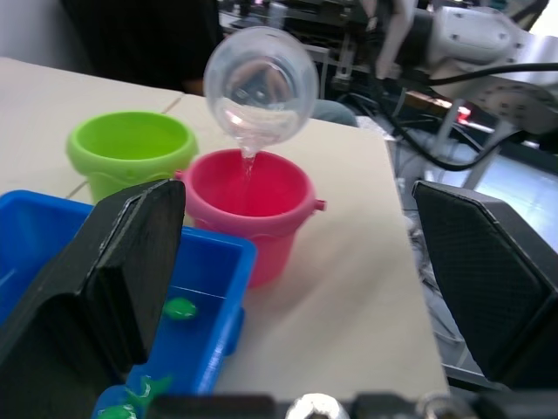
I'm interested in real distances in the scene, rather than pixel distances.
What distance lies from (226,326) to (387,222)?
28.4cm

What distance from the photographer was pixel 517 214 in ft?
0.237

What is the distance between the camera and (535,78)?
0.269m

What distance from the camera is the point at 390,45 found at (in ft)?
0.896

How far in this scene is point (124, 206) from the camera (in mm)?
70

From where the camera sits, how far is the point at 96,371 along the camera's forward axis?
6.3cm

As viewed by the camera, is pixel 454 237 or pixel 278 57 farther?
pixel 278 57

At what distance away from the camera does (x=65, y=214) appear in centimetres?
26.5

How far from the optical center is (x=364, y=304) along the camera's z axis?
0.312 meters

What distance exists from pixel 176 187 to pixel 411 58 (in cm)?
27.2

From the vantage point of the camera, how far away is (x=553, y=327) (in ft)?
0.188

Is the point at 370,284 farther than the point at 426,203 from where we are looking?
Yes

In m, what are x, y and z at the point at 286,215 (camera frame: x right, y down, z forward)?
(0.006, 0.005, 0.258)

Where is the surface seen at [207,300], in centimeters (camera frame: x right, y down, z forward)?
(-5.7, 7.4, 27.4)

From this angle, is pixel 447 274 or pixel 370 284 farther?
pixel 370 284

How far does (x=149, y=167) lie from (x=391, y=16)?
221 millimetres

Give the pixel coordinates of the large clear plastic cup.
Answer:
(259, 85)
